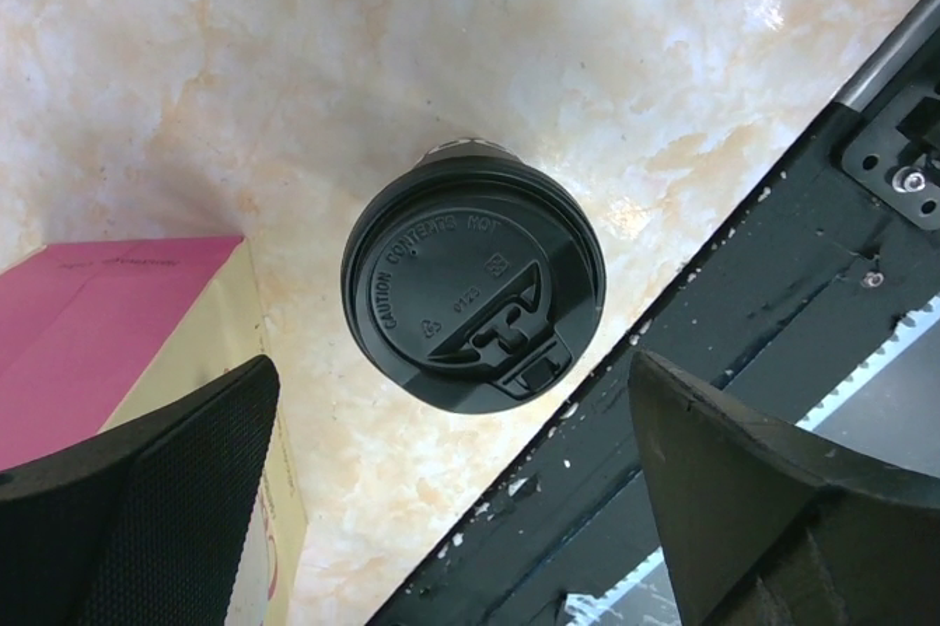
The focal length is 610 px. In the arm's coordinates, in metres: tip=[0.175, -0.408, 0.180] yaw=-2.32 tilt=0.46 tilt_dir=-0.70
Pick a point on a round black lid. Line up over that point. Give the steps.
Round black lid: pixel (474, 258)
Spot straight below the gripper: (455, 288)
Offset right in the image ≈ 0.006 m
Offset up in the image ≈ 0.010 m
Image right, in the arm's axes = (cos(yaw), sin(yaw)) = (cos(-2.32), sin(-2.32)) = (-0.681, -0.732)
Image up, in the arm's axes = (-sin(yaw), cos(yaw)) = (0.732, -0.681)
Move = offset right × image right + offset up × image up = 0.006 × (-0.681, -0.732) + 0.010 × (0.732, -0.681) = (0.003, -0.011) m
Target = tip + move = (0.175, -0.408) + (0.003, -0.011) = (0.178, -0.419) m
Distance to move = √(0.003² + (-0.011)²) = 0.011 m
Lined up already (within 0.02 m)? 0.011 < 0.02, so yes
